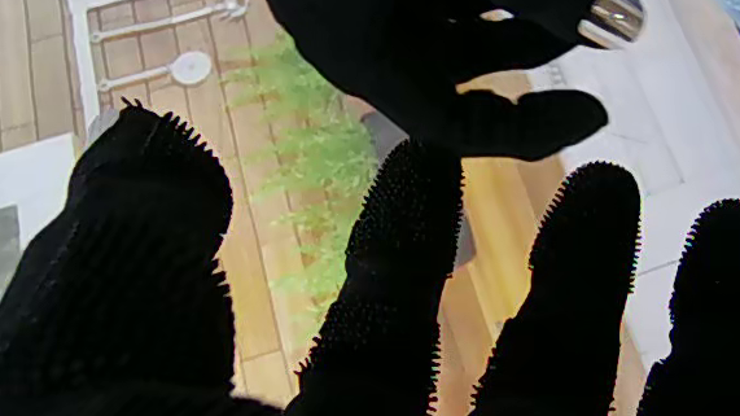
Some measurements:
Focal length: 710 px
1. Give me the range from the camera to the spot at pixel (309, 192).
53.3 centimetres
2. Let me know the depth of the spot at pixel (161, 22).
59.3 centimetres
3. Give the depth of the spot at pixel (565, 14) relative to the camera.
17.2 centimetres
